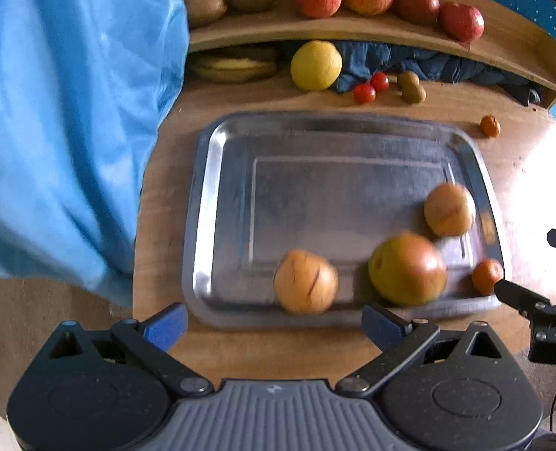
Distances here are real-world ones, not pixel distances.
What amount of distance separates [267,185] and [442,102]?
261mm

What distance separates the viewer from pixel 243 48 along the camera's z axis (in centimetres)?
28.3

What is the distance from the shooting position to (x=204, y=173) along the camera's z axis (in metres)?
0.24

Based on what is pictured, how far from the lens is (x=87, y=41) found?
126 millimetres

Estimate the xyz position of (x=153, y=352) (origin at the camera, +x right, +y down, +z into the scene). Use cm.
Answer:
(-3.8, 3.8, 7.0)

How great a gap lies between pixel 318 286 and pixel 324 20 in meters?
0.29

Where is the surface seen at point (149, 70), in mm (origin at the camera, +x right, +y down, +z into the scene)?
(-127, -156, 220)

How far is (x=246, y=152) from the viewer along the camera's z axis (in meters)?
0.26

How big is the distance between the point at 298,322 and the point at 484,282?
0.17 meters

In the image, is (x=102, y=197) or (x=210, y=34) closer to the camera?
(x=102, y=197)

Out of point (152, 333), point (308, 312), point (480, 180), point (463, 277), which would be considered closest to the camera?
point (152, 333)

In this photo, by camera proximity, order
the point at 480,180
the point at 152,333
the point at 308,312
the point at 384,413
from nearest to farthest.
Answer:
the point at 384,413, the point at 152,333, the point at 308,312, the point at 480,180

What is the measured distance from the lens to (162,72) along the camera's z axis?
0.816 ft

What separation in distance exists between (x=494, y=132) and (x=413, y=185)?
0.16 metres

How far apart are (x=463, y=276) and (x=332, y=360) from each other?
0.467ft

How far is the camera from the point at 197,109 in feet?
0.94

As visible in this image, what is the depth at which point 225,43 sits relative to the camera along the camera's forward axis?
0.828ft

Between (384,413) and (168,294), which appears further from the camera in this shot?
(168,294)

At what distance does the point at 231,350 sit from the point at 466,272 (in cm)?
22.0

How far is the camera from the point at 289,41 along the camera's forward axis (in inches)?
10.83

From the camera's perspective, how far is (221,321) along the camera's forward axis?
0.628ft

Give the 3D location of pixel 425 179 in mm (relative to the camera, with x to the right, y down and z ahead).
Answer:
(149, -48, 245)

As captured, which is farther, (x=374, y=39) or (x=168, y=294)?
(x=374, y=39)
